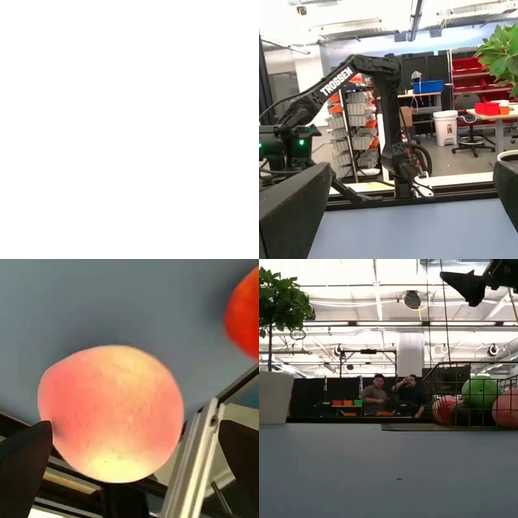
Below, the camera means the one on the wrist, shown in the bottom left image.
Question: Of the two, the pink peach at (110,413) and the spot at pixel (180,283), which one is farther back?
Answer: The spot at pixel (180,283)

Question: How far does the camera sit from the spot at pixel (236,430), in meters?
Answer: 0.094 m

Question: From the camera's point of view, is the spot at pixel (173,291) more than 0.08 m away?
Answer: Yes

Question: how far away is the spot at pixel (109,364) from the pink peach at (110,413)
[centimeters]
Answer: 2.2 cm

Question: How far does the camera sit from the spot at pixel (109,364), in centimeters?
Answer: 10.5 cm

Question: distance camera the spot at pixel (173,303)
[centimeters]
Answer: 13.2 cm

